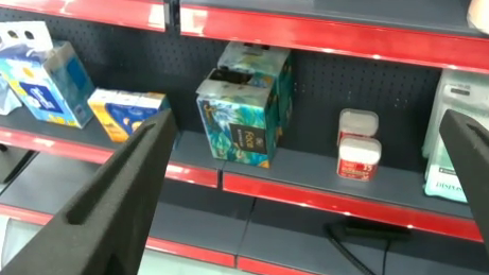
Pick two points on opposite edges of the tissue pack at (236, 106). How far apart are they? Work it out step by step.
Physical size ≈ 19.0 cm
Opposite edges: (232, 161), (240, 72)
Size in pixels = √((240 − 232)² + (161 − 72)²) = 89 px
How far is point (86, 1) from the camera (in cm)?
48.1
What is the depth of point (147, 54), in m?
0.891
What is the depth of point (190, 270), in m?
1.003
